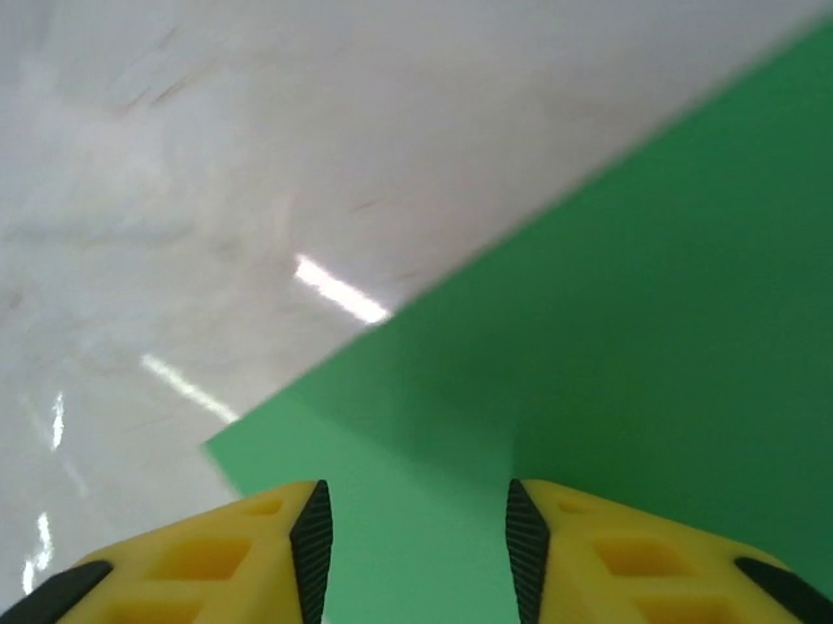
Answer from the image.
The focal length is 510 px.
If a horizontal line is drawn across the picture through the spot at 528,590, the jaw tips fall above it.
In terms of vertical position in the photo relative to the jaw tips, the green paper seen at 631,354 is further up.
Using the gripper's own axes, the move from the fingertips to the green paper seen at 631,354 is 35 mm right, 30 mm up and 4 mm forward.
